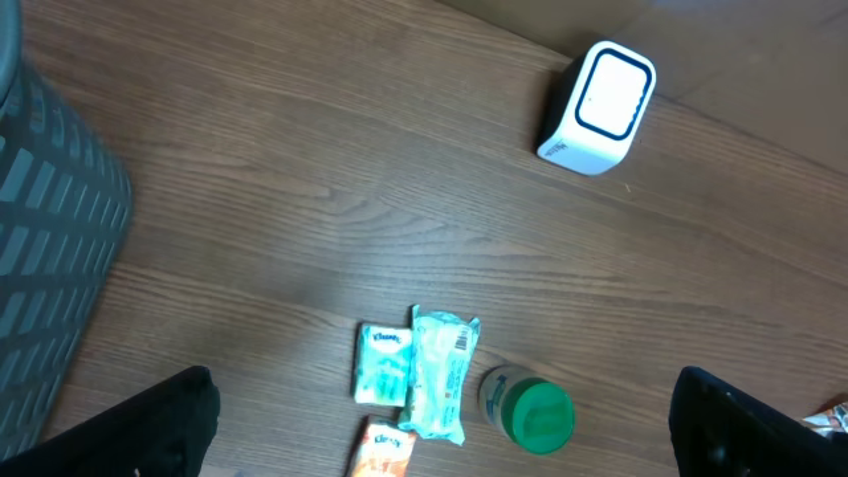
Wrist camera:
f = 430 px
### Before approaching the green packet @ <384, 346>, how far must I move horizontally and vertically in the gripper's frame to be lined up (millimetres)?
Left 40 mm, down 206 mm

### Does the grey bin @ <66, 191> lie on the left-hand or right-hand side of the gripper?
Left

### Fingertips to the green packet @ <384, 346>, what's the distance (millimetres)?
334 mm

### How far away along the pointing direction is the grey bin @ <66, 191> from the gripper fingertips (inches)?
7.0 in

